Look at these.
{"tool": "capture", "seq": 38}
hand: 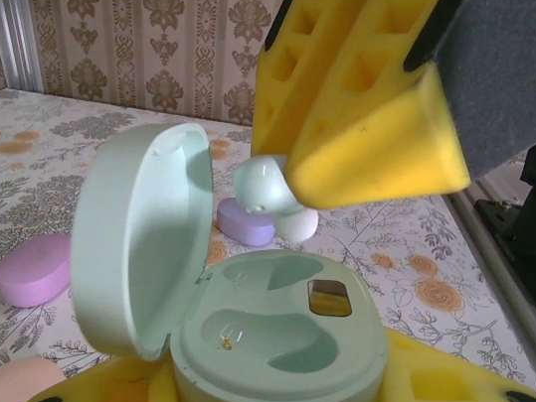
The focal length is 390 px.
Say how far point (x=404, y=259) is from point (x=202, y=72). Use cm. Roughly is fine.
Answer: Around 48 cm.
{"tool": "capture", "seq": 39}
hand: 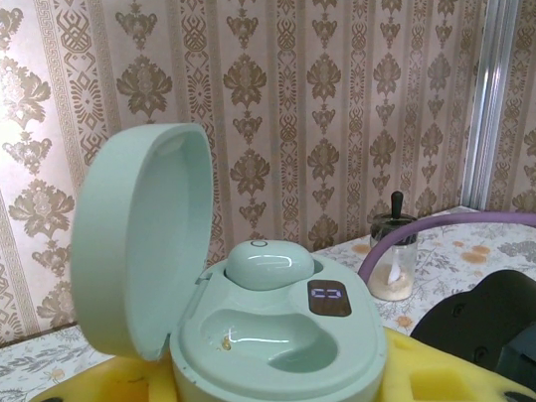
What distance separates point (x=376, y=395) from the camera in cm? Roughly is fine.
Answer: It's 6 cm away.
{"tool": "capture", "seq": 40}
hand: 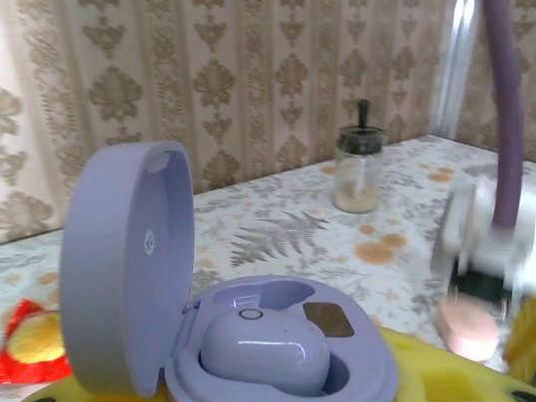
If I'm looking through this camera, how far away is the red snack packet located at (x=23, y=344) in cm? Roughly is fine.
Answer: About 30 cm.
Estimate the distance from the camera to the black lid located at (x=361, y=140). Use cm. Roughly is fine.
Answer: I'd say 50 cm.
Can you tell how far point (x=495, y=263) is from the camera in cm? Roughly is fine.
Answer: 14 cm, roughly.
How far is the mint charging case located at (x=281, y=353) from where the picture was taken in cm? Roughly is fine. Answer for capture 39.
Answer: It's about 7 cm away.
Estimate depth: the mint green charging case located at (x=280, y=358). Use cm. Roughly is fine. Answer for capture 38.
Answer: The depth is 7 cm.
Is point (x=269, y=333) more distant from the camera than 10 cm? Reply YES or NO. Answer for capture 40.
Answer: NO.
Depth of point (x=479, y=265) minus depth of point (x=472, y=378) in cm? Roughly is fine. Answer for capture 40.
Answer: Something like 8 cm.
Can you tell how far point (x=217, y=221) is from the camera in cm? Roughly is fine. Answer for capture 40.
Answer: Roughly 52 cm from the viewpoint.
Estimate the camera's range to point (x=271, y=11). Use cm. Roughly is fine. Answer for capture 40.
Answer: 59 cm.
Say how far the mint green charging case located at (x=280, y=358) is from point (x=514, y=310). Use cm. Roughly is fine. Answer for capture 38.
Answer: About 33 cm.
